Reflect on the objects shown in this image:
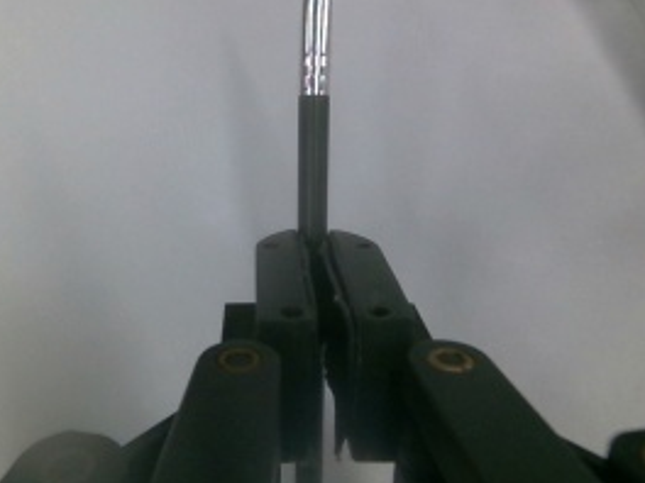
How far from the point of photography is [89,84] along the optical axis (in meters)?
0.160

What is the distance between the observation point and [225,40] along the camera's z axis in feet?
0.544

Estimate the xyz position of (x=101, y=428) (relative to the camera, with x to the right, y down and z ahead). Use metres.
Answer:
(-0.059, 0.050, 0.136)

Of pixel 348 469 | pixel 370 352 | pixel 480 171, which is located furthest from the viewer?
pixel 480 171

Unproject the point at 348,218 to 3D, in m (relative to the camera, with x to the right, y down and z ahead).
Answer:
(0.007, -0.007, 0.155)

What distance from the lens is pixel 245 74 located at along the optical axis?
0.163 m

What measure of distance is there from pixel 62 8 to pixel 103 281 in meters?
0.093

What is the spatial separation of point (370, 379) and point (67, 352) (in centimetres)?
10.5

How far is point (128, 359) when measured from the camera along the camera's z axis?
0.141 m

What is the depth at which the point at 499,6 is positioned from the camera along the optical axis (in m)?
0.174

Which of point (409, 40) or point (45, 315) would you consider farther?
point (409, 40)

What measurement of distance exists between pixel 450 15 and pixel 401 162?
52 millimetres

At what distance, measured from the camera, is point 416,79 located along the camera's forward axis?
0.545 feet

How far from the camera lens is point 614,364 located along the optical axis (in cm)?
14.9

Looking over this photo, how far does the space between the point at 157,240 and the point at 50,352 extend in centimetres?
4.3

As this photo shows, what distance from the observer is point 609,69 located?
17.0 centimetres

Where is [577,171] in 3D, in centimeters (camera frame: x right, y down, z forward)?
(7.3, -2.0, 16.2)

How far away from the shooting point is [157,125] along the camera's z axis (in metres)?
0.158

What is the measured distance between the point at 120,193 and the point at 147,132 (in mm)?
21

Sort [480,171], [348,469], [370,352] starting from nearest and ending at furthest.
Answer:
1. [370,352]
2. [348,469]
3. [480,171]

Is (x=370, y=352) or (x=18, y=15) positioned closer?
(x=370, y=352)

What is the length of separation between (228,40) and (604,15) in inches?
4.63
